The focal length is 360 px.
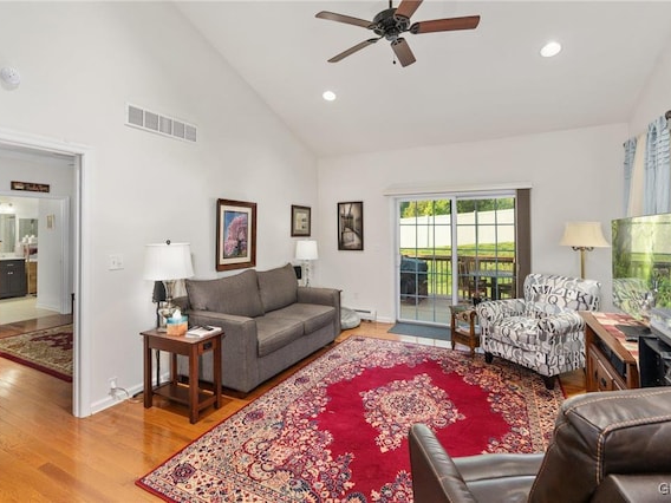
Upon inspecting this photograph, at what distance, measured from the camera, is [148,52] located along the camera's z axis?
10.4 ft

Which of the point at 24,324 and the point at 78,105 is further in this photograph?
the point at 24,324

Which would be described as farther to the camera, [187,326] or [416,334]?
[416,334]

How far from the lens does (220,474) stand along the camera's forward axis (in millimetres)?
2037

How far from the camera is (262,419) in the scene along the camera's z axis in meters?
2.65

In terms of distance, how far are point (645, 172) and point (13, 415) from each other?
583 centimetres

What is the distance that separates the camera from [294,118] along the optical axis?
507 cm

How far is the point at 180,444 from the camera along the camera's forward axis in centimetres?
234

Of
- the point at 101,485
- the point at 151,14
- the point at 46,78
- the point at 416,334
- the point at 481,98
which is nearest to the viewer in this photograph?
the point at 101,485

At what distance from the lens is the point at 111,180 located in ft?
9.37

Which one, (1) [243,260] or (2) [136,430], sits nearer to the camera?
(2) [136,430]

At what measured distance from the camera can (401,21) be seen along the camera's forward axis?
2.40 meters

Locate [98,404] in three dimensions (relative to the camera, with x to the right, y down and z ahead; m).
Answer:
(-1.88, 1.21, 2.76)

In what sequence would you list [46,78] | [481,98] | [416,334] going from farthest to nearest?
[416,334] → [481,98] → [46,78]

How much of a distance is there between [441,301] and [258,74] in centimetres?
400

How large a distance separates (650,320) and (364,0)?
10.4ft

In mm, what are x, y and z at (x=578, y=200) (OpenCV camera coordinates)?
(2986, -633, 4515)

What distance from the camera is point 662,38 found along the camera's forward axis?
3.17 metres

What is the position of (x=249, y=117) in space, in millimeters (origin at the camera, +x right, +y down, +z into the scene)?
(-1092, -1700, 4486)

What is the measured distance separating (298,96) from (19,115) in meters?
2.97

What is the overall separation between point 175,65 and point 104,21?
70cm

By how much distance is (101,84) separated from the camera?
9.16ft
